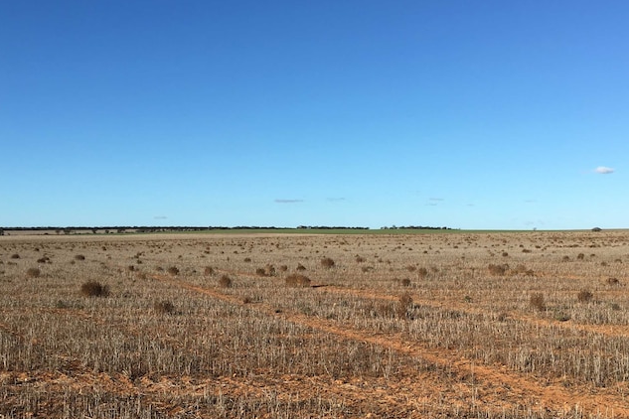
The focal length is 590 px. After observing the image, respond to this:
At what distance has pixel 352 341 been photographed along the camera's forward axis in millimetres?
13272

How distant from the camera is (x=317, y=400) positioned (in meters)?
8.72

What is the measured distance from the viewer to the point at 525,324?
597 inches

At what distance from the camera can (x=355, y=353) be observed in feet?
38.5

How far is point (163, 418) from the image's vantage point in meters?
7.87

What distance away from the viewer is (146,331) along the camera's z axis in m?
14.6

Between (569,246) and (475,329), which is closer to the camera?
(475,329)

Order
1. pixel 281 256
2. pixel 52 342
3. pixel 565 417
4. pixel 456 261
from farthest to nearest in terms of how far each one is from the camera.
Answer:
pixel 281 256, pixel 456 261, pixel 52 342, pixel 565 417

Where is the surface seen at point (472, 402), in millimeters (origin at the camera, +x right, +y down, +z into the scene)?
(2353, 2879, 8618)

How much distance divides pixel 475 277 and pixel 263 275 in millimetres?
10937

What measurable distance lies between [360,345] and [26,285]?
17849 mm

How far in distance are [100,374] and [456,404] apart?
620 cm

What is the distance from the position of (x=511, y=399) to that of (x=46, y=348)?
9.23 m

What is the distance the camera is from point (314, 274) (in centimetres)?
3218

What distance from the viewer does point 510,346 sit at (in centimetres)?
1257

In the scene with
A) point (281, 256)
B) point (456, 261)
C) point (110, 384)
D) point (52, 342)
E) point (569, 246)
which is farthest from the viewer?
point (569, 246)

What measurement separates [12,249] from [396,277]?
56.9 metres

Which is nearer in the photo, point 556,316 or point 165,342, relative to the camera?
point 165,342

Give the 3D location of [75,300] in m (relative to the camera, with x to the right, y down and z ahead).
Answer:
(-7.93, 3.04, 19.97)

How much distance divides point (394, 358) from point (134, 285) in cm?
1737

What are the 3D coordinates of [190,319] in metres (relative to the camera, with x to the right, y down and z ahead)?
(-3.40, 3.03, 16.35)

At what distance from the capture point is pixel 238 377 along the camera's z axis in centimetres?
1037

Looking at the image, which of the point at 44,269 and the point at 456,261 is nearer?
the point at 44,269
